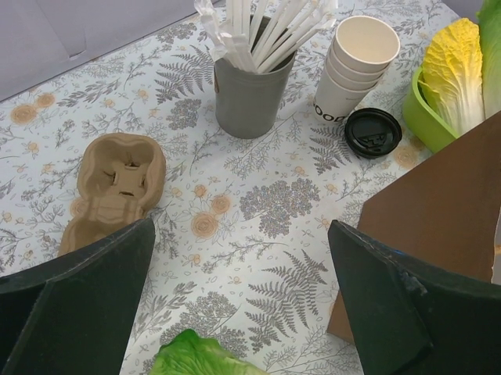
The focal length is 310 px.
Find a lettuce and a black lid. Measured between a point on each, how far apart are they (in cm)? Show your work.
Lettuce: at (192, 355), depth ≈ 34.4 cm
Black lid: at (373, 132), depth ≈ 52.6 cm
Difference across the image ≈ 40.0 cm
Depth difference = 52.6 − 34.4 = 18.2 cm
Total distance = √(difference across the image² + depth difference²) = √(40.0² + 18.2²) = 43.9 cm
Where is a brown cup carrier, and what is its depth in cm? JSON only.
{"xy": [122, 169], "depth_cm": 44.7}
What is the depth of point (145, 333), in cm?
40.7
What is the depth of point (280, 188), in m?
0.495
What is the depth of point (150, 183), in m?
0.402
